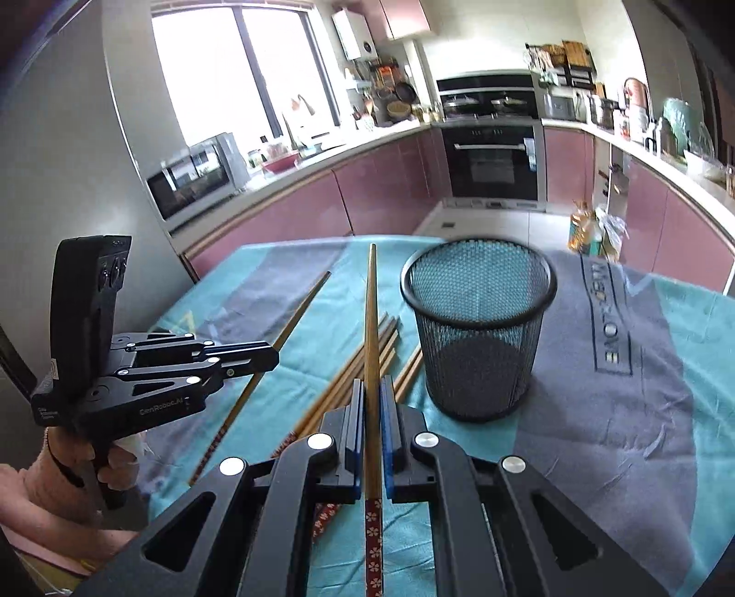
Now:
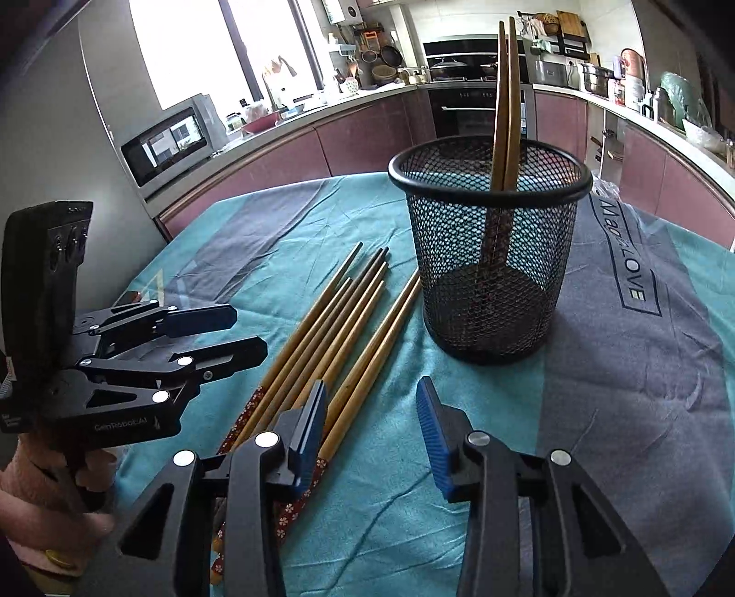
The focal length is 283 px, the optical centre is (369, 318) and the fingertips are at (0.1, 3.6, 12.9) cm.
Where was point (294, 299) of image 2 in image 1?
[320, 359]
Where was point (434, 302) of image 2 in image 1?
[432, 372]
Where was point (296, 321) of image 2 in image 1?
[323, 379]
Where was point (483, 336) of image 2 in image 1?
[468, 401]
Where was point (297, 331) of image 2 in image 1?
[324, 389]
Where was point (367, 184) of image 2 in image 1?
[382, 249]
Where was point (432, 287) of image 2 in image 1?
[432, 360]
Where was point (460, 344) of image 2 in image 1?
[451, 405]
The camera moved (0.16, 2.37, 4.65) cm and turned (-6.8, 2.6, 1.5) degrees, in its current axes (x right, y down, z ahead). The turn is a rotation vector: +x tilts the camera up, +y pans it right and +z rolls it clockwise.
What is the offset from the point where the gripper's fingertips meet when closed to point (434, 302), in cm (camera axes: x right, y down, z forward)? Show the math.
In image 1: (432, 372)
Lens distortion: too large to triangulate
Depth by eye: about 13.8 cm
Right of the camera = (x - centre x) * depth / focal length = (434 - 369) * 13.8 / 283 = 3.2 cm
Down from the camera = (y - centre y) * depth / focal length = (302 - 318) * 13.8 / 283 = -0.8 cm
Offset = (right, down, depth) - fingertips = (3.2, -0.8, 13.8) - (0.1, 3.6, 12.9) = (3.1, -4.4, 0.9) cm
Between the fingers? no
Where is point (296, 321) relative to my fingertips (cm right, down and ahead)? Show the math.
In image 1: (323, 379)
Lens distortion: too large to triangulate
Depth by eye: about 19.6 cm
Right of the camera = (x - centre x) * depth / focal length = (296 - 369) * 19.6 / 283 = -5.1 cm
Down from the camera = (y - centre y) * depth / focal length = (321 - 318) * 19.6 / 283 = 0.2 cm
Offset = (right, down, depth) - fingertips = (-5.1, 0.2, 19.6) - (0.1, 3.6, 12.9) = (-5.2, -3.4, 6.7) cm
Between the fingers? no
